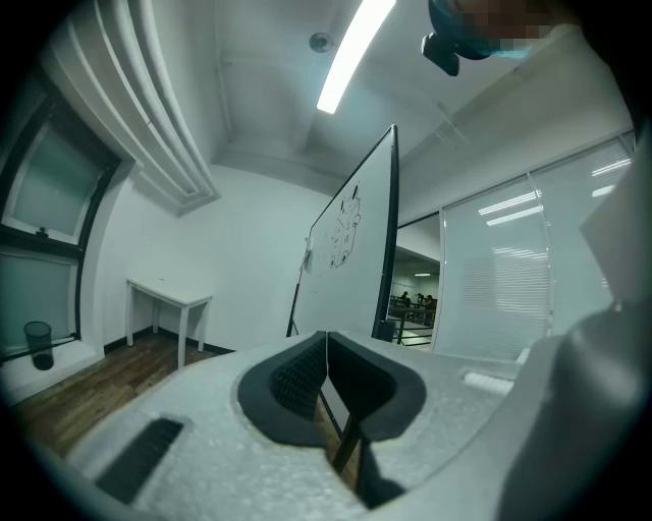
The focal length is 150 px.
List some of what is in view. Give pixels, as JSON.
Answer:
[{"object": "whiteboard", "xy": [350, 254]}]

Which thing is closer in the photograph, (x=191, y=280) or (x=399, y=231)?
(x=191, y=280)

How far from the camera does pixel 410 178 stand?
2.34 meters

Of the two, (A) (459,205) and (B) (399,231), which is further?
(B) (399,231)

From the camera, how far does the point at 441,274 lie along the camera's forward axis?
4.996 ft

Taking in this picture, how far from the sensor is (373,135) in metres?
1.95

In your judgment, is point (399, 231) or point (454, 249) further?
point (399, 231)

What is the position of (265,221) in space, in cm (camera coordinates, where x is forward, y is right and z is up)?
(192.2, -80.0, 48.6)

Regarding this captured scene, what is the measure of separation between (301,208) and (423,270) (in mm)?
3047

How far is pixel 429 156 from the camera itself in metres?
1.96

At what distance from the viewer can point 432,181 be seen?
1892mm

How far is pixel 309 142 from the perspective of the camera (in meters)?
2.27

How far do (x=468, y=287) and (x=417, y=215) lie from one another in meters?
1.29

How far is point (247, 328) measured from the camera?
1700 mm

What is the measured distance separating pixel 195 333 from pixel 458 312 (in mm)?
3043

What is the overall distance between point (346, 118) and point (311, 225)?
1649 mm

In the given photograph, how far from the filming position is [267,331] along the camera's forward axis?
177.1 centimetres

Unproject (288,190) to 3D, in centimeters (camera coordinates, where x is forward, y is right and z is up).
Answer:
(207.5, -53.5, 97.0)
